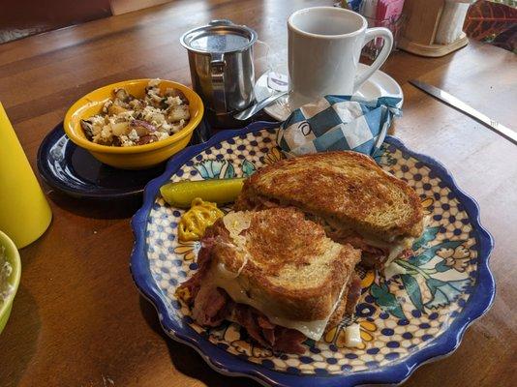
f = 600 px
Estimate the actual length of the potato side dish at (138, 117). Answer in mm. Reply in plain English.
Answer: Measured end to end, the potato side dish at (138, 117) is approximately 99 millimeters.
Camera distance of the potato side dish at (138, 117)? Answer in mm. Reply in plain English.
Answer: In this image, the depth of the potato side dish at (138, 117) is roughly 558 millimeters.
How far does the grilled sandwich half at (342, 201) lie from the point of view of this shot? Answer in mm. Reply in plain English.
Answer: The grilled sandwich half at (342, 201) lies at roughly 470 millimeters from the camera.
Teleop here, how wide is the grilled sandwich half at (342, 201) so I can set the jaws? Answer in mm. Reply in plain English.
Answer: The estimated width of the grilled sandwich half at (342, 201) is 71 millimeters.
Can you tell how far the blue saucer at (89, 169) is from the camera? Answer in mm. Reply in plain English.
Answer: The blue saucer at (89, 169) sits 548 millimeters from the camera.
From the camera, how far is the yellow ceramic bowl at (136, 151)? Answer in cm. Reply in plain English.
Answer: Along the camera's viewing axis, the yellow ceramic bowl at (136, 151) is 50.7 centimeters out.
